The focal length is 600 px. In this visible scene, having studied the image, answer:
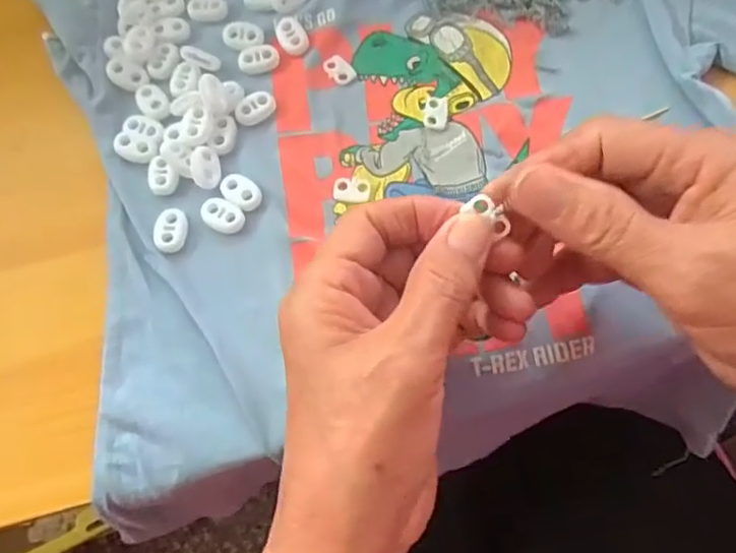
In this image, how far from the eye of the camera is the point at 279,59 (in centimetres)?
33.1

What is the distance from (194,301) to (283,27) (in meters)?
0.161

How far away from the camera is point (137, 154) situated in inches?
12.27

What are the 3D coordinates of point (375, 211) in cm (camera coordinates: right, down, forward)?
(0.3, -2.4, 22.6)

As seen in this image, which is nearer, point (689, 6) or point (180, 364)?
point (180, 364)

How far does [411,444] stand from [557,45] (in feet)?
0.797

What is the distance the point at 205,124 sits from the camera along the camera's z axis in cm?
31.1

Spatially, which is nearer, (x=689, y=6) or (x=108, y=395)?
(x=108, y=395)

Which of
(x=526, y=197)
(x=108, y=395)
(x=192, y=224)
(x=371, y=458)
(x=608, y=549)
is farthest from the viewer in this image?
(x=608, y=549)

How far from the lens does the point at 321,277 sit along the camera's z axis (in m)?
0.211

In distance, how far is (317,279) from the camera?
0.692 feet

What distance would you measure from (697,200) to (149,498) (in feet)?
0.812

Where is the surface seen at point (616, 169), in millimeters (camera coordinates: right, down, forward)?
(86, -37, 210)

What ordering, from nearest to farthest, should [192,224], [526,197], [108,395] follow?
[526,197] → [108,395] → [192,224]

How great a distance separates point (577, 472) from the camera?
0.386 m

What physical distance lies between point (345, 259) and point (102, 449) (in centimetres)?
14.3

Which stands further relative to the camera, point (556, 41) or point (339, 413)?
point (556, 41)

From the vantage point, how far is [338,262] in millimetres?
215

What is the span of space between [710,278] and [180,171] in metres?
0.240

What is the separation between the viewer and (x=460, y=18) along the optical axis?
337mm

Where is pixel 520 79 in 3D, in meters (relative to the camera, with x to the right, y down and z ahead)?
(0.081, -0.105, 0.322)

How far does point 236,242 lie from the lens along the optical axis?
300 mm

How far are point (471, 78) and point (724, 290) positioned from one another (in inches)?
7.36
